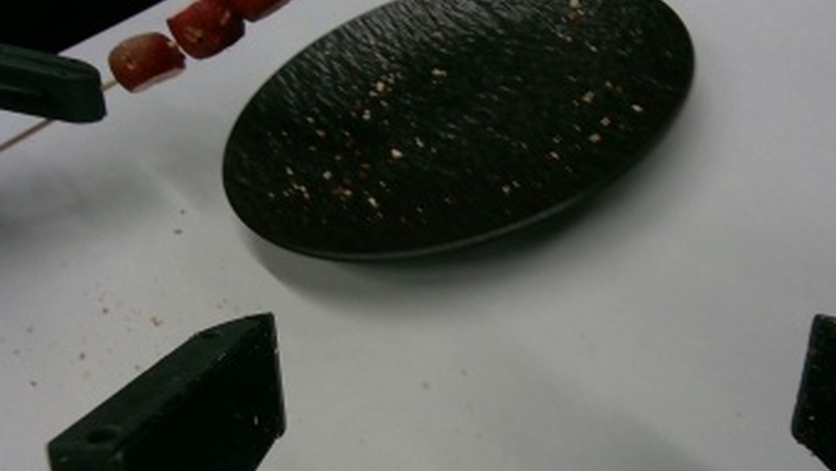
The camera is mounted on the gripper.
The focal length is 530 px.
Query: Is the fruit @ column 145, row 60 less than 8.2 mm wide from edge to edge?
Result: no
Query: Versus the fruit @ column 145, row 60, is the plate @ column 459, row 131 further right or further left in the image?
Result: right
Query: In the image, is the plate @ column 459, row 131 down or up with respect to the fruit @ column 145, row 60?
Result: down
